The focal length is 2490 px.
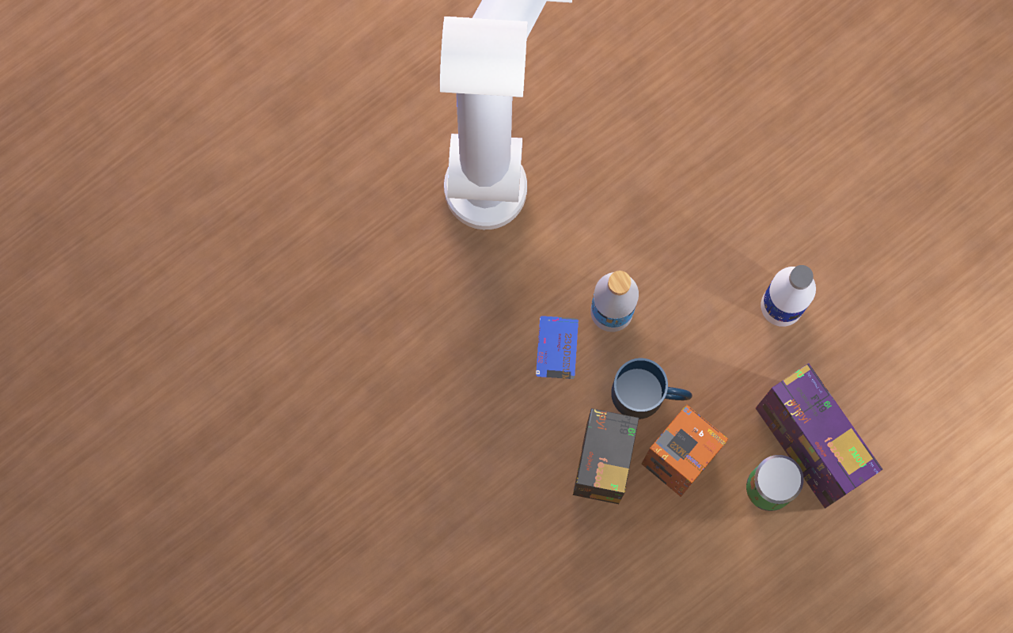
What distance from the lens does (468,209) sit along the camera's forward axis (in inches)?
137.15

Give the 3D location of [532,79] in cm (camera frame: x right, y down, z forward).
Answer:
(3.7, -33.8, 355.0)

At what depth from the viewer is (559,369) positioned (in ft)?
11.42

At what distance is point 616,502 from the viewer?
343.6 cm

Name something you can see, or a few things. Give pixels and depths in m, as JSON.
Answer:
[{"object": "bottle", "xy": [788, 295], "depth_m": 3.328}, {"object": "card", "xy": [557, 347], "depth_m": 3.487}]

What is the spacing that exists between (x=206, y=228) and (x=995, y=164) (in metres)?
1.12

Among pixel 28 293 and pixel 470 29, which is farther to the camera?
pixel 28 293

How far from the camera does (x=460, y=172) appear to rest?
3344mm

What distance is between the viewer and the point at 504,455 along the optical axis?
3.46 m

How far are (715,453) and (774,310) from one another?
0.842ft

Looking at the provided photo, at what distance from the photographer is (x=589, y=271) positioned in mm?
3505

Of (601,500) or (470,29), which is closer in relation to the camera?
(470,29)

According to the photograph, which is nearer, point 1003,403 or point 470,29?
point 470,29

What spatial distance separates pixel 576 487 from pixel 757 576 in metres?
0.30

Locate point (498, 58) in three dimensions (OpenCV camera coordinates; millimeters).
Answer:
(-9, -295, 2854)

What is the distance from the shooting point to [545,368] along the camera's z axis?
137.09 inches

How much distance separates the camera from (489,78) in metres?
2.86

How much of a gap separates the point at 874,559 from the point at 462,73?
101.3 centimetres
